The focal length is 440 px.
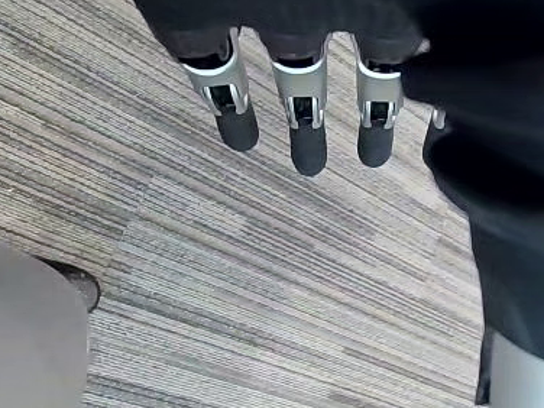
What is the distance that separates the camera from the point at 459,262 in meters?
0.743

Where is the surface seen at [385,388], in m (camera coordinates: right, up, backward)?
(0.178, -0.293, -0.657)

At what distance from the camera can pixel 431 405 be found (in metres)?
0.682

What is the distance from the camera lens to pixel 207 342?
1.892 ft

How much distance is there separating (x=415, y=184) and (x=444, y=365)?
31.9 cm

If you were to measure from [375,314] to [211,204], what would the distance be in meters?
0.304

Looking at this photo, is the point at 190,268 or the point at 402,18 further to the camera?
the point at 190,268

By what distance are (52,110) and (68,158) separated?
0.056 meters

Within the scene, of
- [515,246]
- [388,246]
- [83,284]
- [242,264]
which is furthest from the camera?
[388,246]

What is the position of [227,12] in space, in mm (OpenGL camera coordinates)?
(-8, 37, -91)

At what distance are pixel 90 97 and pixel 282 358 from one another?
1.339 ft

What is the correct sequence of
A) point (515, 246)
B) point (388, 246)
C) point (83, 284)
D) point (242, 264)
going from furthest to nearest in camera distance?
point (388, 246)
point (242, 264)
point (83, 284)
point (515, 246)

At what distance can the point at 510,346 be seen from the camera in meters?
0.056

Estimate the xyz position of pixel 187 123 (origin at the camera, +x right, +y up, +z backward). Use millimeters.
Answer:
(-106, 103, -606)

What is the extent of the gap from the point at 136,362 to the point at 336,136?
41.6 cm

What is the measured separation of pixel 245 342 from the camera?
1.945 feet

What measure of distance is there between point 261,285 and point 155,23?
1.745 feet

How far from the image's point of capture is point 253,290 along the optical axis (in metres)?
0.606

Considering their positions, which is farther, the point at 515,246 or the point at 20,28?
the point at 20,28

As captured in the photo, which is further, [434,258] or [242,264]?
[434,258]

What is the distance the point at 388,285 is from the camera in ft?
2.239

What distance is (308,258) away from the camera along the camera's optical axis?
25.28 inches

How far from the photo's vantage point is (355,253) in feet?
2.197
